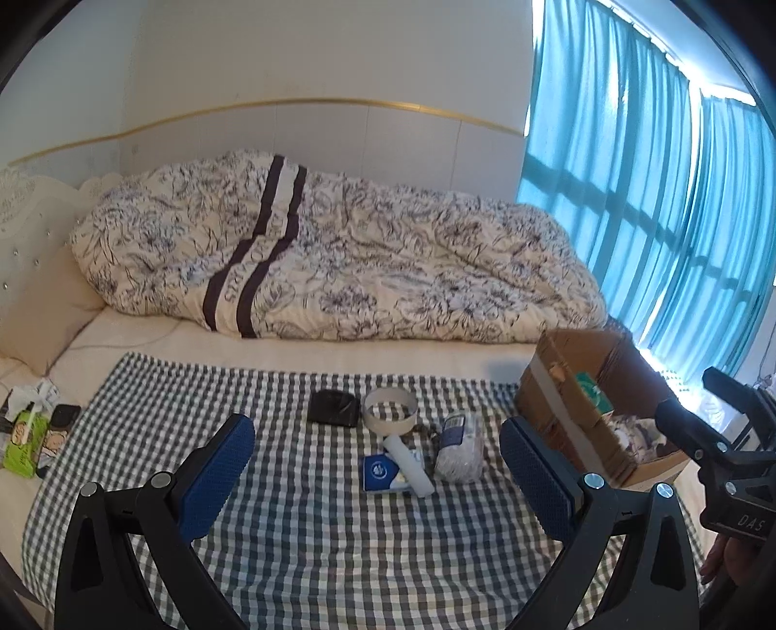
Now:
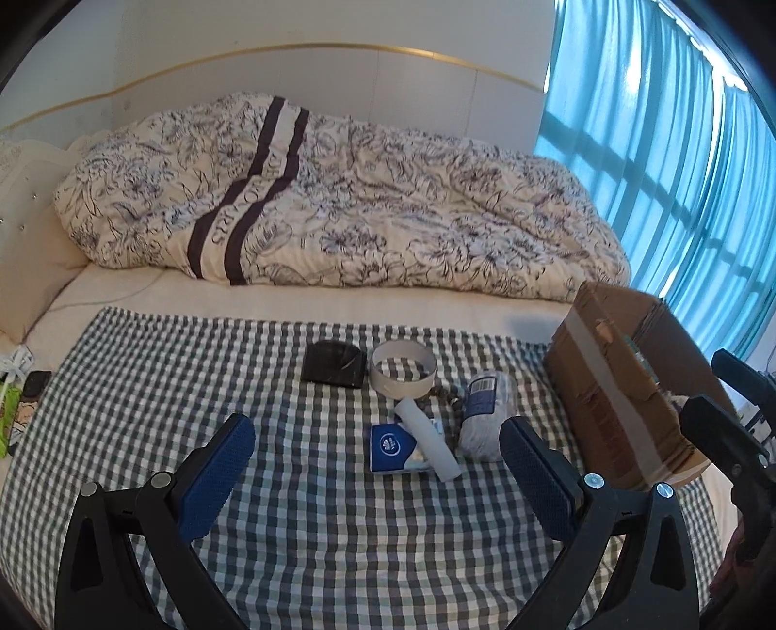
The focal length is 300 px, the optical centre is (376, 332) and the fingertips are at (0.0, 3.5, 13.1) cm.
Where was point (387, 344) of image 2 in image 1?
[377, 391]
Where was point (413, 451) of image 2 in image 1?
[397, 475]
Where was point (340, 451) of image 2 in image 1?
[340, 476]
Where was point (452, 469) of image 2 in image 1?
[428, 489]
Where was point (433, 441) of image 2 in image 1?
[412, 467]
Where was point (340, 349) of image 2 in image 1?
[338, 395]
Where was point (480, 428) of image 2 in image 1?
[452, 456]
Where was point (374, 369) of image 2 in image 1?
[366, 412]
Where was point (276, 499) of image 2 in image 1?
[289, 513]
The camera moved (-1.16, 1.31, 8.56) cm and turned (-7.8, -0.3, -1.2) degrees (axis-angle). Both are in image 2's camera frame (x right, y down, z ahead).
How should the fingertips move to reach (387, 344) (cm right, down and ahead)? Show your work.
In image 1: (377, 391)
Lens distortion: small
Corrected for the turn = (377, 391) rotated by (7.8, 0.3, 1.2) degrees = (378, 349)
Shift in x = 378 − 387 = -9 px, too small to triangulate
Estimated depth ≈ 38.5 cm
Right of the camera = (x − centre x) × depth / focal length = (387 − 376) × 38.5 / 300 = 1.4 cm
Down from the camera = (y − centre y) × depth / focal length = (344 − 332) × 38.5 / 300 = 1.5 cm
From the fingertips = (right, down, depth) − fingertips = (1.4, 1.5, 38.5) − (0.0, 3.5, 13.1) = (1.4, -2.0, 25.4) cm
Between the fingers? no
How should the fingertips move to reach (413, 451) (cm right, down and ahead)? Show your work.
In image 1: (397, 475)
Lens distortion: too large to triangulate
Estimated depth ≈ 26.7 cm
Right of the camera ≈ 3.6 cm
Down from the camera ≈ 11.3 cm
From the fingertips = (right, down, depth) − fingertips = (3.6, 11.3, 26.7) − (0.0, 3.5, 13.1) = (3.6, 7.8, 13.6) cm
Between the fingers? no
